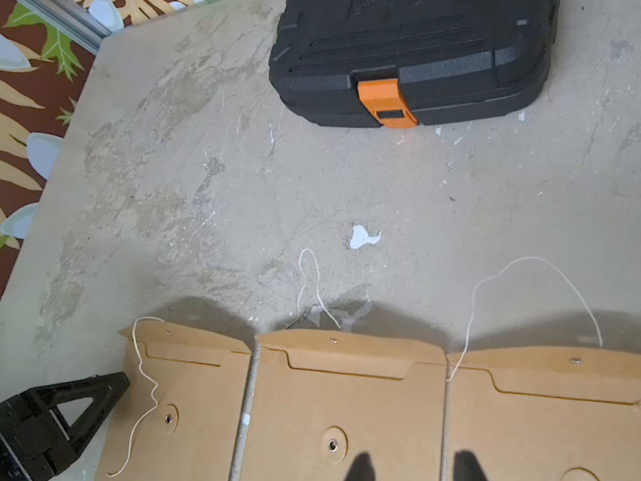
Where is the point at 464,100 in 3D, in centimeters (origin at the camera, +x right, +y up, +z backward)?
(11.4, 10.3, -30.1)

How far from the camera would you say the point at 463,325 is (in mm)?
285

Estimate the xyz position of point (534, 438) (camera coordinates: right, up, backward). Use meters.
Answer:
(0.137, -0.119, -0.234)

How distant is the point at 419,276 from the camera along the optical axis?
318 millimetres

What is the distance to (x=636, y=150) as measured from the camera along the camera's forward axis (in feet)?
0.82

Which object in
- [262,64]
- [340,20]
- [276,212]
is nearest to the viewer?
[340,20]

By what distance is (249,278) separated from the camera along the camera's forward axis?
1.393 ft

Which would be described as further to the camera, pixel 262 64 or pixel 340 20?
pixel 262 64

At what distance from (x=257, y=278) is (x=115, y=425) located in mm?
204

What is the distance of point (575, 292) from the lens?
0.806ft

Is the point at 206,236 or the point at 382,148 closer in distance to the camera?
the point at 382,148

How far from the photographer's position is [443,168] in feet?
1.10

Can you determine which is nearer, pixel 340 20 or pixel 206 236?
pixel 340 20

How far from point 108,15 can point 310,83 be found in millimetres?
590

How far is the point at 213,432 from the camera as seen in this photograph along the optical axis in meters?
0.39

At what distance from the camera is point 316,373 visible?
0.34 m

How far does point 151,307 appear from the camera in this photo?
19.44 inches

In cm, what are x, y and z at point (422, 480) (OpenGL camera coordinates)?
(7.2, -15.4, -26.9)

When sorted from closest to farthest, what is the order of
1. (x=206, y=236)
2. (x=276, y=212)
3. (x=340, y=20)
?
(x=340, y=20)
(x=276, y=212)
(x=206, y=236)

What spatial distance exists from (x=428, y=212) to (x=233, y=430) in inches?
9.59

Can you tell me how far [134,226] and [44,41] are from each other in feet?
1.39

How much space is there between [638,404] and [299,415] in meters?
0.25

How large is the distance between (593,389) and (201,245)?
1.308 ft
